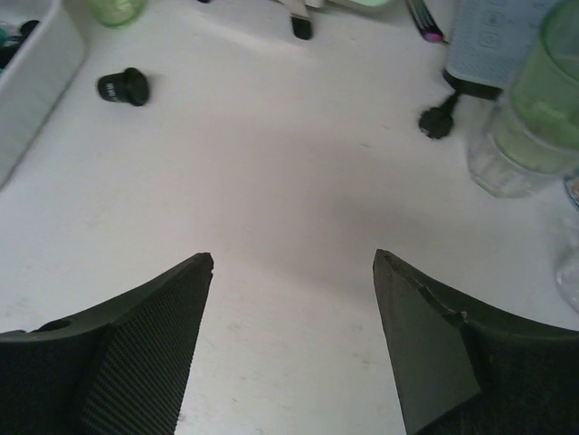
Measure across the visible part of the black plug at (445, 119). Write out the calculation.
Actual size ≈ 2.3 cm
Opposite edges: (438, 107), (452, 129)
Size in the image = √((452 − 438)² + (129 − 107)²) = 26 px
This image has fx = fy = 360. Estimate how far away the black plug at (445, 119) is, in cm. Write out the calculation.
Depth = focal length × actual size / size in the image = 360 × 2.3 / 26 = 31.8 cm
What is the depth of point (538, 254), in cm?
28.6
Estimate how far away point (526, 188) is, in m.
0.283
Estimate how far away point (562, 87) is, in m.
0.190
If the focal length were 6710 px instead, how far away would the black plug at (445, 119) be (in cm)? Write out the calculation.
Depth = focal length × actual size / size in the image = 6710 × 2.3 / 26 = 593.6 cm
